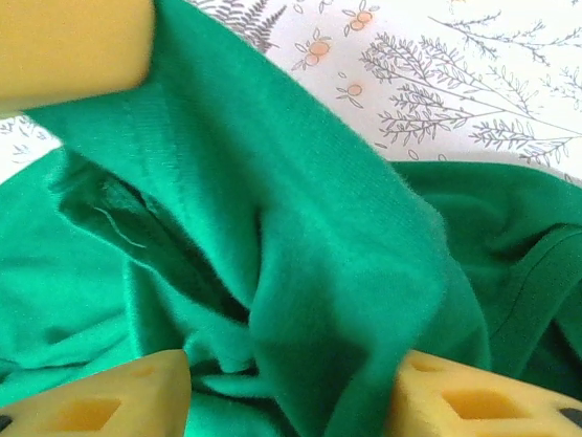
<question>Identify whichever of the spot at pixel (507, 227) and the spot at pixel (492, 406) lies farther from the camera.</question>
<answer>The spot at pixel (507, 227)</answer>
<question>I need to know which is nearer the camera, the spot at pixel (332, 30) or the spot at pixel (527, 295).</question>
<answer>The spot at pixel (527, 295)</answer>
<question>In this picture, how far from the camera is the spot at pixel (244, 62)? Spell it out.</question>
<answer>Seven centimetres</answer>
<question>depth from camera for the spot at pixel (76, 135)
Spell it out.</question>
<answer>Seven centimetres</answer>
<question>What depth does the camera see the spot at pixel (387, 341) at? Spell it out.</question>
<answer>Eight centimetres</answer>
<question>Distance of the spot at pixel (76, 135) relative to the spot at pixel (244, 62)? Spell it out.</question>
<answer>Three centimetres</answer>
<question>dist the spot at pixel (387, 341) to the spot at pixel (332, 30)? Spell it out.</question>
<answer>Twenty-four centimetres</answer>
